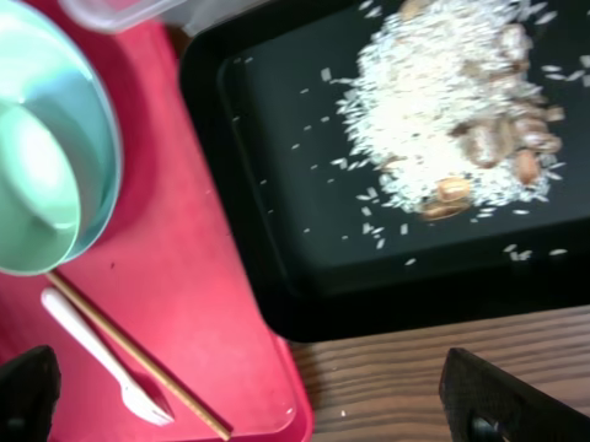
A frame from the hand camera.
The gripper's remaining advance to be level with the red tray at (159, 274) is 18.5 cm.
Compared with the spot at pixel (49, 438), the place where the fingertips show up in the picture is higher.
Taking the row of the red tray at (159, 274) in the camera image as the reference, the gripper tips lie below it.
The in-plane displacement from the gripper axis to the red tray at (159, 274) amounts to 6.9 cm left and 9.1 cm down.
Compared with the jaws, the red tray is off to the left.
